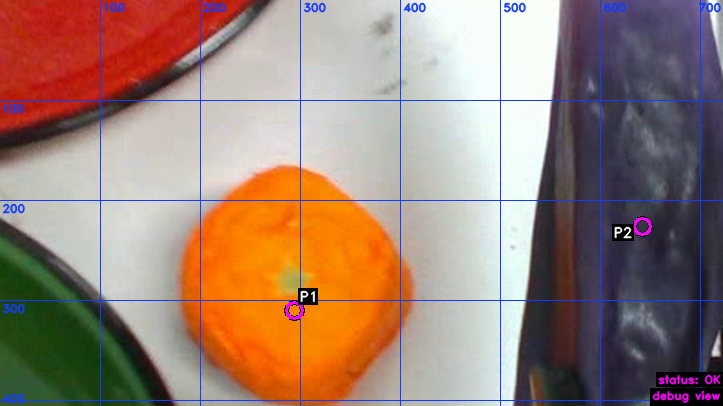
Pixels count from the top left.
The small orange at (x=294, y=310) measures 2.2 inches across.
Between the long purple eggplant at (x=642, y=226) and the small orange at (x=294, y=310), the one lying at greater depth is the small orange.
